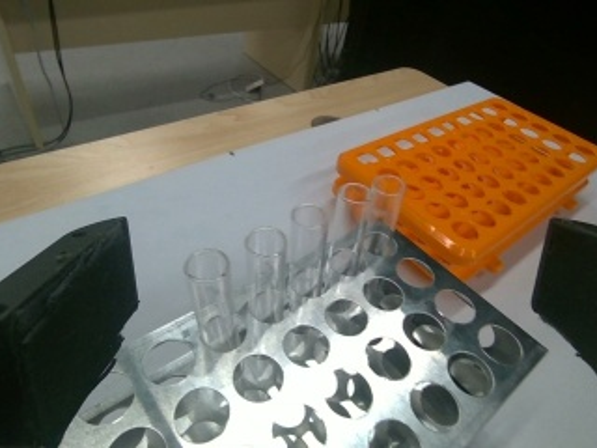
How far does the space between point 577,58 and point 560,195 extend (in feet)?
2.891

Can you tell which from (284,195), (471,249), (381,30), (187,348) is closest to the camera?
(187,348)

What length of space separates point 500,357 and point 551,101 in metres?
1.100

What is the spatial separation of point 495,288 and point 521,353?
5.35 inches

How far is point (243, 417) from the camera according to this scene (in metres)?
0.137

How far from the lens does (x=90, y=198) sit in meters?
0.305

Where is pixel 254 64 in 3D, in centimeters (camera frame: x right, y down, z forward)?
(-23.6, -85.6, 216.5)

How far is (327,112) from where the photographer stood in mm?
500

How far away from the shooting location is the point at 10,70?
49.03 inches

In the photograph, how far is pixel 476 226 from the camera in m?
0.270

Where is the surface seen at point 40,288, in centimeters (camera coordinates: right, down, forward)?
(-3.9, 1.0, 6.1)

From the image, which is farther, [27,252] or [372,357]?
[27,252]

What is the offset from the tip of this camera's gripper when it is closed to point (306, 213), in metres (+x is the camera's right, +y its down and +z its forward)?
(-0.004, -0.006, 0.049)

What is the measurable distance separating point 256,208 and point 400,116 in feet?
0.784

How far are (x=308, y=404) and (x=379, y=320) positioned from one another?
49 millimetres

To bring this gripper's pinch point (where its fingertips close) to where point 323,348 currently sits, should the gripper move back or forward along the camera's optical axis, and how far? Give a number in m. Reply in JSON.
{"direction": "forward", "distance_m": 0.049}

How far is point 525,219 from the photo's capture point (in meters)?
0.289

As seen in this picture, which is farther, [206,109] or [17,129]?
[206,109]

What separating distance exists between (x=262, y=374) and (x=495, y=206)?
0.224 metres

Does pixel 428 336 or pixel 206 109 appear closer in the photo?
pixel 428 336

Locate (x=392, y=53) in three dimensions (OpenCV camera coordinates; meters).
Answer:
(0.327, -0.594, 1.410)

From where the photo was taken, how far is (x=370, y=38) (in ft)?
4.526

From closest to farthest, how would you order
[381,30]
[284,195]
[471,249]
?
1. [471,249]
2. [284,195]
3. [381,30]

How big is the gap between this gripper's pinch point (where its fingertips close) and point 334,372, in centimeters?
6.9

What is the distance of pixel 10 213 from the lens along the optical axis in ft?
1.012

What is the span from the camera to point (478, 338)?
17.4 centimetres

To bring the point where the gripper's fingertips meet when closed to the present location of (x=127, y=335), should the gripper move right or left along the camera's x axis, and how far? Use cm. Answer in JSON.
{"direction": "left", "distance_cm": 10.6}
